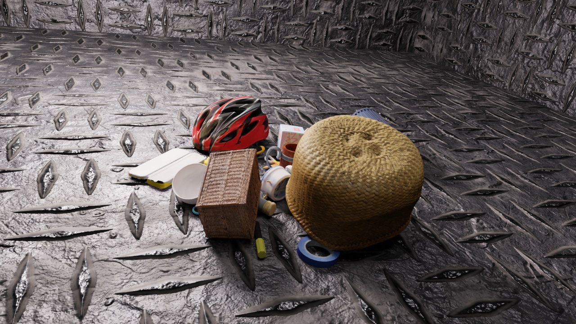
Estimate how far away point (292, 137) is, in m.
1.29
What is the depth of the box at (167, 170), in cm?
117.5
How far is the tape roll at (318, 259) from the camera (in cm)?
92.2
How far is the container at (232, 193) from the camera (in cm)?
94.8
